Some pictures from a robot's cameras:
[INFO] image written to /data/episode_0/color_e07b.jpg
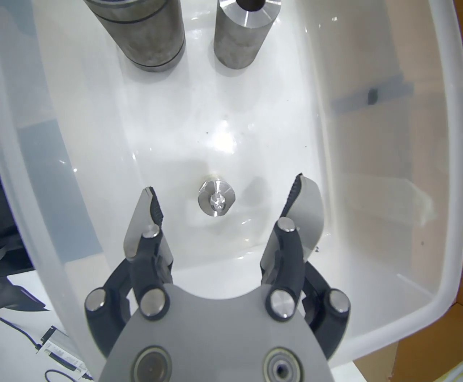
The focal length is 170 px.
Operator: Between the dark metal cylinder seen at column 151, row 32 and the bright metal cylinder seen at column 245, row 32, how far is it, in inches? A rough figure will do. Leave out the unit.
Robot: 2
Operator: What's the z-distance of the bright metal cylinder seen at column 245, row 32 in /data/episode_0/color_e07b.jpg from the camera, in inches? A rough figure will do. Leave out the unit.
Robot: 4
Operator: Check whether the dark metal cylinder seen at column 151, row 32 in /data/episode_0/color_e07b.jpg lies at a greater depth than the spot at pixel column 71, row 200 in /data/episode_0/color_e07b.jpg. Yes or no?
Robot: No.
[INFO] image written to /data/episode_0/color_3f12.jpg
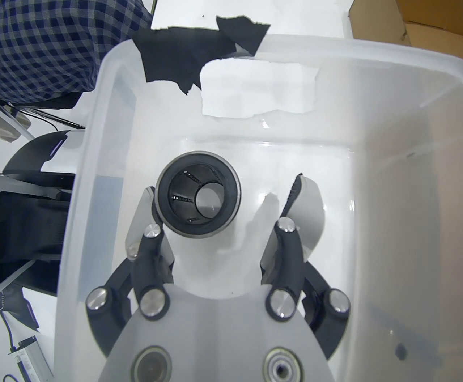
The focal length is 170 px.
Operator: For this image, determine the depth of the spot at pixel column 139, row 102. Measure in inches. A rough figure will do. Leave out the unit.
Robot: 4
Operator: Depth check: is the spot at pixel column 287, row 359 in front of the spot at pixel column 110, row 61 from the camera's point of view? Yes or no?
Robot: Yes.
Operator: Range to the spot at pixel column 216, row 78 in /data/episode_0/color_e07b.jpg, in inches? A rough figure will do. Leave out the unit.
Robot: 6
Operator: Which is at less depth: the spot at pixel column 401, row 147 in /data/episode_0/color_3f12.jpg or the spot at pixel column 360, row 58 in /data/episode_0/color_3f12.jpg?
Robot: spot at pixel column 360, row 58 in /data/episode_0/color_3f12.jpg
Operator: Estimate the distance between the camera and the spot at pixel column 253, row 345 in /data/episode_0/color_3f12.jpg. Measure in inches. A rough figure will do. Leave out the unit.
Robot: 2
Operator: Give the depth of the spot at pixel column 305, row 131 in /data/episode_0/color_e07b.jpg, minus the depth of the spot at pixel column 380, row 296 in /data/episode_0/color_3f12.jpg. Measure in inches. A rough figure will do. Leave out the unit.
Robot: 2
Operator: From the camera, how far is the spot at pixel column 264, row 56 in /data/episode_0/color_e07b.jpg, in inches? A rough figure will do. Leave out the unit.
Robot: 6
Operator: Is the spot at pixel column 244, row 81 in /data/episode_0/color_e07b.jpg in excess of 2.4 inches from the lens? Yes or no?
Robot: Yes.
